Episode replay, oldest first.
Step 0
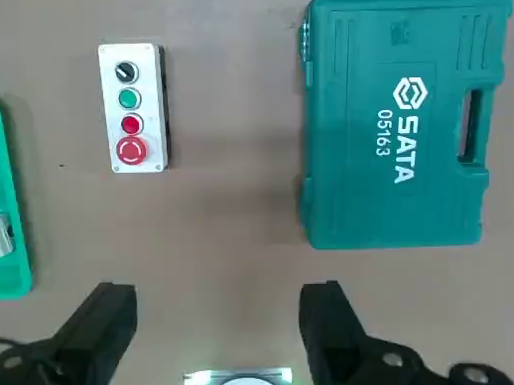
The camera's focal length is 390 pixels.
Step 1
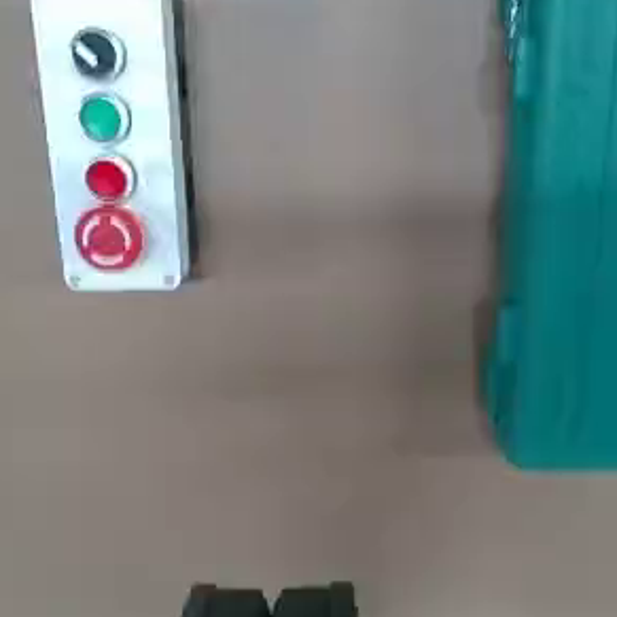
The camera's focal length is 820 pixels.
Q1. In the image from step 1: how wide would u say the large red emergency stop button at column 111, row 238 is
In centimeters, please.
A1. 3.9 cm

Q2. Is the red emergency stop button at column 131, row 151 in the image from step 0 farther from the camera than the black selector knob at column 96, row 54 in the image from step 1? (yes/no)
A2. yes

